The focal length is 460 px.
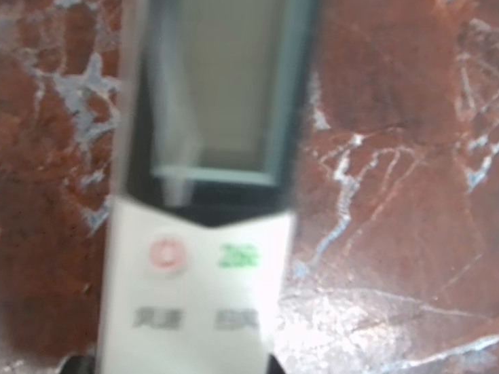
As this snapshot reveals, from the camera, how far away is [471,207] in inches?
4.87

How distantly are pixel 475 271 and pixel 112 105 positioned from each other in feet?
0.326

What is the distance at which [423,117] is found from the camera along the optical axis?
0.365 feet

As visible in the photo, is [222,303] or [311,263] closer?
[222,303]

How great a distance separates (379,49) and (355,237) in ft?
0.135

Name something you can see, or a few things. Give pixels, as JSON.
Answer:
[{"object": "slim white remote", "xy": [222, 33]}]

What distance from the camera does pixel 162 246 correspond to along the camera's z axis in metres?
0.072

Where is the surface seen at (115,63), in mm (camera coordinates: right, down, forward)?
(-26, -23, 85)

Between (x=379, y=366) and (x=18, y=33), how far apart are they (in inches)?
4.49

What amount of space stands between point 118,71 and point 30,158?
24mm

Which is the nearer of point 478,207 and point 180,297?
point 180,297

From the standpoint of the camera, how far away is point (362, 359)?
0.128 meters

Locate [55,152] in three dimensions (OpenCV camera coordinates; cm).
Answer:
(-3.9, -0.6, 8.6)

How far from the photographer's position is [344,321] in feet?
0.402

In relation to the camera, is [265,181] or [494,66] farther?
[494,66]

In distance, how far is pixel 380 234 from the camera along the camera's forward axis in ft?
0.386

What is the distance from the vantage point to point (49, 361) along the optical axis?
100mm

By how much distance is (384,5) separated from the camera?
0.099 metres
